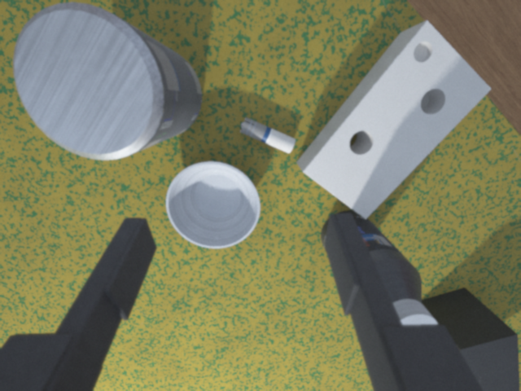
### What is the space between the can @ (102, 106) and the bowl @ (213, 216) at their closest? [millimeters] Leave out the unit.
28

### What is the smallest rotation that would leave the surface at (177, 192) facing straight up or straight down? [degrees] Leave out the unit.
61

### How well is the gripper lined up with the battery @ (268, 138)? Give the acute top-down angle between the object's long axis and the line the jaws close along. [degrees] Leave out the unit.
24

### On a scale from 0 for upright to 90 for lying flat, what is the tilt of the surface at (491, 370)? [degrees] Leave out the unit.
90

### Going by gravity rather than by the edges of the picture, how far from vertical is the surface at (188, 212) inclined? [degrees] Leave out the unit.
37

